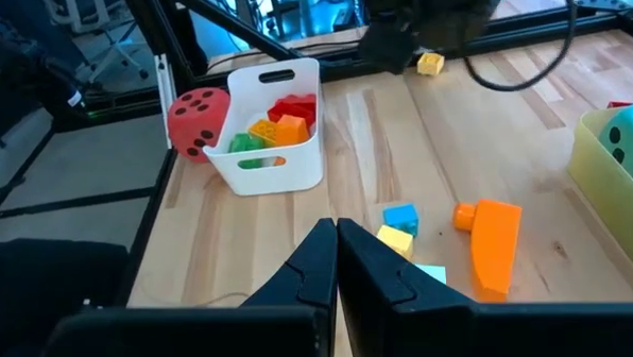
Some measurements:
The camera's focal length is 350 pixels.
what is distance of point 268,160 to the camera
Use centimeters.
The depth is 40.5 cm.
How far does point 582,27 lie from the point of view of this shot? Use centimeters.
It's 55.8 cm away.
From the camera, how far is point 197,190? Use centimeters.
Depth: 47.0 cm.
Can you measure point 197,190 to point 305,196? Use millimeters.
Somewhere around 155 mm.
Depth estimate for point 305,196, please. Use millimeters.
It's about 431 mm away.
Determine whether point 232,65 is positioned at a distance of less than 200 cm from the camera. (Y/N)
Y
